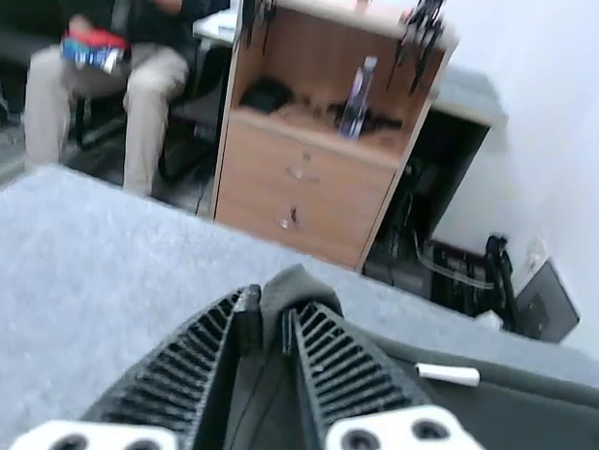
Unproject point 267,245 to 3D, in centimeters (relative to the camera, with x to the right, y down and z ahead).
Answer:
(-4.5, 2.9, 60.6)

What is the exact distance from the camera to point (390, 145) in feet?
4.402

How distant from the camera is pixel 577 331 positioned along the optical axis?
1.130 m

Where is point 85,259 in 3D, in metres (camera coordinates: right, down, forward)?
(-0.263, 0.042, 0.536)

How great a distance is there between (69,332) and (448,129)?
1448 millimetres

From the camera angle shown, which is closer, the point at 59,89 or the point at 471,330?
the point at 471,330

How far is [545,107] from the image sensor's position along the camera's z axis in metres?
1.411

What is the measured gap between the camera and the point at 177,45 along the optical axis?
58.44 inches

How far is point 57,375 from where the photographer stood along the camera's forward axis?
1.365ft

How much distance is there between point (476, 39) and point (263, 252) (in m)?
1.316

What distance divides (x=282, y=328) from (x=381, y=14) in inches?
48.40

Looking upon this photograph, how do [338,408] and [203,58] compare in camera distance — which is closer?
[338,408]

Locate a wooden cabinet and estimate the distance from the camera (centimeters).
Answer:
[315, 176], 135.9 centimeters

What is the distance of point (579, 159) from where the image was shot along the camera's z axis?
4.247ft

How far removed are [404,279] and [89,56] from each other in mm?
1281

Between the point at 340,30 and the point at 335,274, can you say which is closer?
the point at 335,274

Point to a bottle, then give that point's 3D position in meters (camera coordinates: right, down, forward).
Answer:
(356, 99), at (0.169, -0.374, 1.318)

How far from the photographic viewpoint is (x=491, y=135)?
151.0 cm

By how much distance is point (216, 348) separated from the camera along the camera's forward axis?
0.331ft
